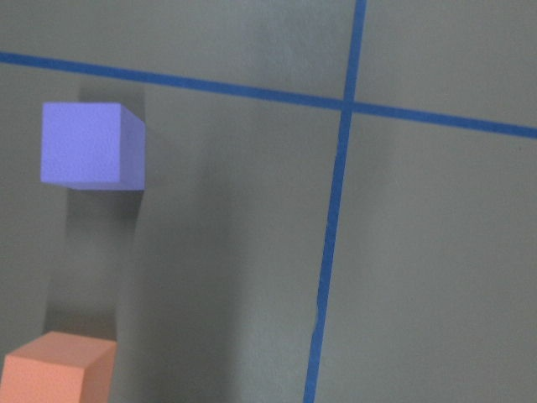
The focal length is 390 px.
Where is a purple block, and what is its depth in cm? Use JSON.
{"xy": [94, 142], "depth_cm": 29.5}
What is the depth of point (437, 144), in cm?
35.8
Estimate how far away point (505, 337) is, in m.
0.351
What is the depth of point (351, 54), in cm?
36.0
